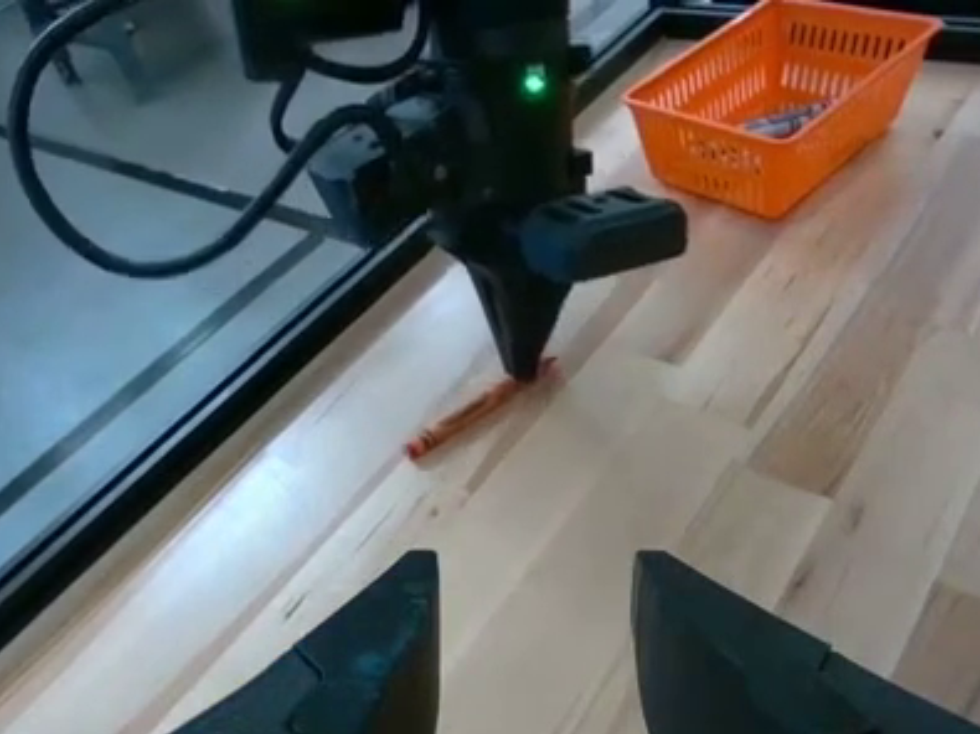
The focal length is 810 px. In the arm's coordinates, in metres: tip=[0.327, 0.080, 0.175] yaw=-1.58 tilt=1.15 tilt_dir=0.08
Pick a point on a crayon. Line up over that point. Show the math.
Crayon: at (460, 422)
Going straight down, the gripper lands: below the picture
Error right in the picture ~ -0.051 m
Error up in the picture ~ 0.225 m
Picture right, in the arm's axes = (cos(yaw), sin(yaw)) = (cos(-1.58), sin(-1.58)) = (-0.009, -1.000)
Picture up, in the arm's axes = (-sin(yaw), cos(yaw)) = (1.000, -0.009)
Move = error right * picture right + error up * picture up = -0.051 * (-0.009, -1.000) + 0.225 * (1.000, -0.009) = (0.225, 0.049) m
Target = tip + move = (0.327, 0.080) + (0.225, 0.049) = (0.552, 0.129) m
Length of the move = sqrt(0.225**2 + 0.049**2) = 0.230 m
Lined up before the move (within 0.02 m)? 0.230 >= 0.02, so no
